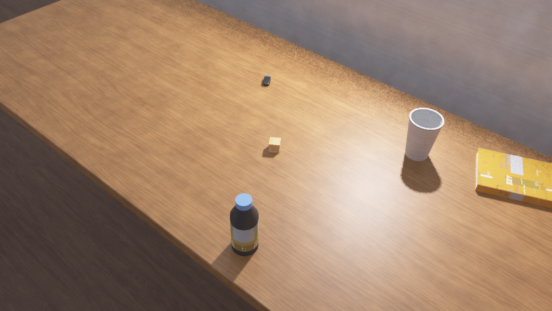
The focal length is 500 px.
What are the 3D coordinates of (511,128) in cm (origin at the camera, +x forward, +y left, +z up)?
(134.4, -63.4, 7.4)

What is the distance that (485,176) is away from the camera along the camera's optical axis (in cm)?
111.1

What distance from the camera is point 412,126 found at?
3.651 feet

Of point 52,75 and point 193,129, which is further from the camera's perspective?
point 52,75

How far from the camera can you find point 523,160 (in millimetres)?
1152

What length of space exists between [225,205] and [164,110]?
0.367 meters

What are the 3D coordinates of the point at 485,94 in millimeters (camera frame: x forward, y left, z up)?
(1341, -565, 163)

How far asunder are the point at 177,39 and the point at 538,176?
3.523ft

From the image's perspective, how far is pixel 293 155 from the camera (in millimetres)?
1175

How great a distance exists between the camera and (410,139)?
1.140 m

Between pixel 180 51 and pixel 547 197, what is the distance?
104.9cm

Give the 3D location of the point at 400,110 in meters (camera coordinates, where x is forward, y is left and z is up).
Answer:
(1.313, -0.329, 0.119)

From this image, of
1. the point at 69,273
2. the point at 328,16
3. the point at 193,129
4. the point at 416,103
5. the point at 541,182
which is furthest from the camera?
the point at 69,273

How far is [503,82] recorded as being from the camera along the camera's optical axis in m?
1.291

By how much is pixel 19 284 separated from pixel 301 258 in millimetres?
1504

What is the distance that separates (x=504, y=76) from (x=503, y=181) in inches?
12.89

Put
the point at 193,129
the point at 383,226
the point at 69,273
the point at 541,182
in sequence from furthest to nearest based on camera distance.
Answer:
the point at 69,273, the point at 193,129, the point at 541,182, the point at 383,226

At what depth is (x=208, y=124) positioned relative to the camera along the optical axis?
1250 mm

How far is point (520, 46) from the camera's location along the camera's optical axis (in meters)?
1.214

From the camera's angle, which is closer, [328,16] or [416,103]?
[416,103]

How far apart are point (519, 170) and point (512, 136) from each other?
25.6 cm

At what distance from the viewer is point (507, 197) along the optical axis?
1092 mm
